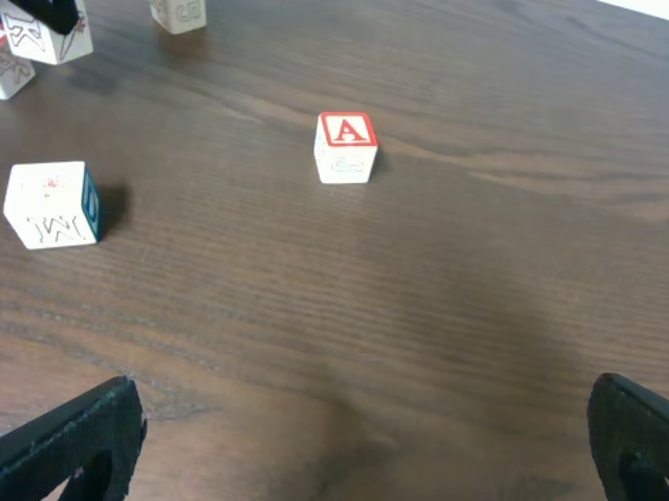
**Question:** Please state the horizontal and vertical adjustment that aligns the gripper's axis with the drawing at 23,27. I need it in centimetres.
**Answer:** left 17.4 centimetres, up 7.5 centimetres

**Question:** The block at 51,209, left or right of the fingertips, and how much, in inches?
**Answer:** left 5.4 inches

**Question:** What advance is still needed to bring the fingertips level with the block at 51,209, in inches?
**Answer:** ~4.6 inches

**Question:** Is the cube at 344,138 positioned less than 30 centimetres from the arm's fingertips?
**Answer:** yes

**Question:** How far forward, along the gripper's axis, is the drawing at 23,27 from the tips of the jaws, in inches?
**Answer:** ~7.4 inches

